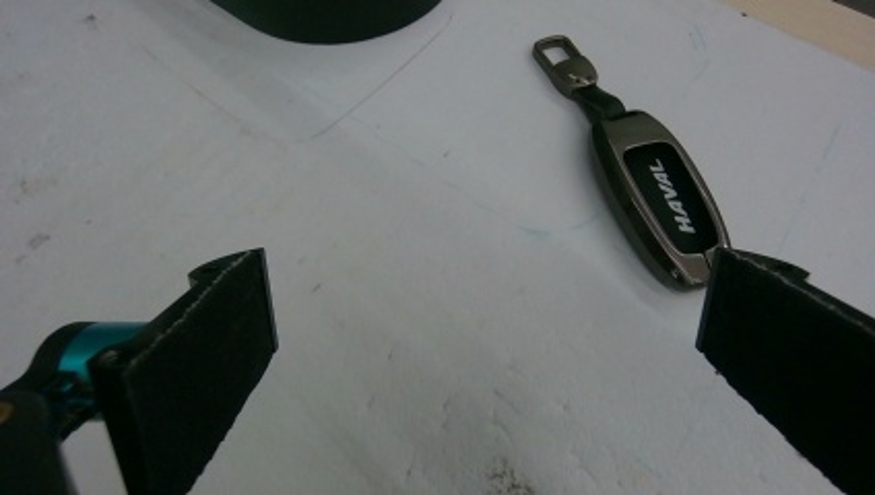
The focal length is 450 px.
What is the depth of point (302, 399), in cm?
16.8
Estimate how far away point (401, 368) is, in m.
0.17
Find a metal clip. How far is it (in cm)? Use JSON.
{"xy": [572, 73], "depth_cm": 22.8}
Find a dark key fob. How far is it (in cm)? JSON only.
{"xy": [655, 188], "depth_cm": 19.0}
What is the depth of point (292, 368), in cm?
17.3
